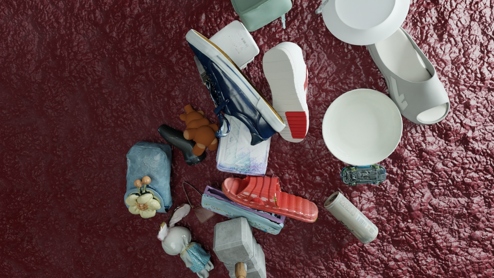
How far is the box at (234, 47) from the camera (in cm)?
86.0
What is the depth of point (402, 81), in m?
0.751
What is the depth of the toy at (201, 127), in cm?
87.7
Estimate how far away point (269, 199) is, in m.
0.836
